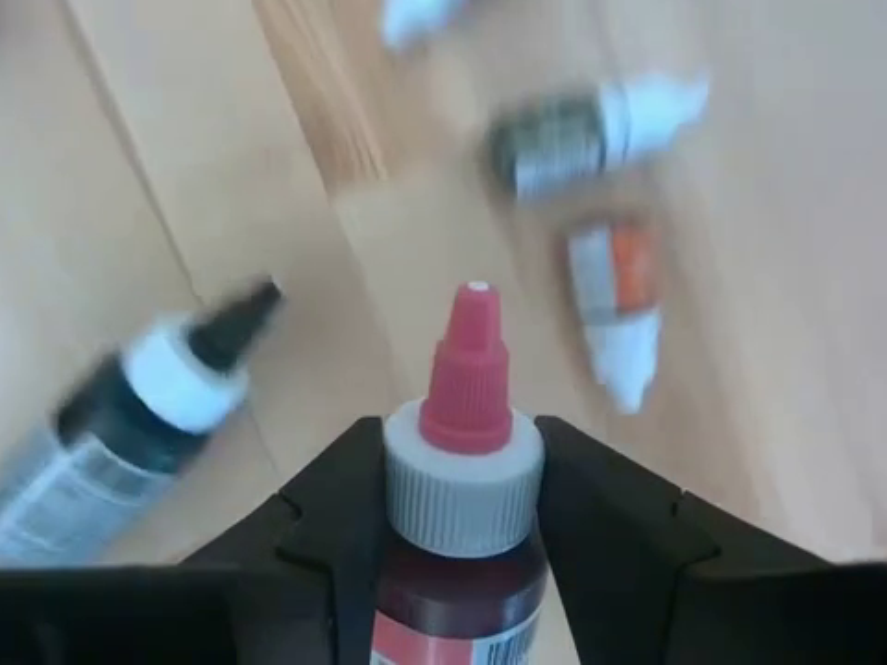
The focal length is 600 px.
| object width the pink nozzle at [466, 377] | 1.1 centimeters |
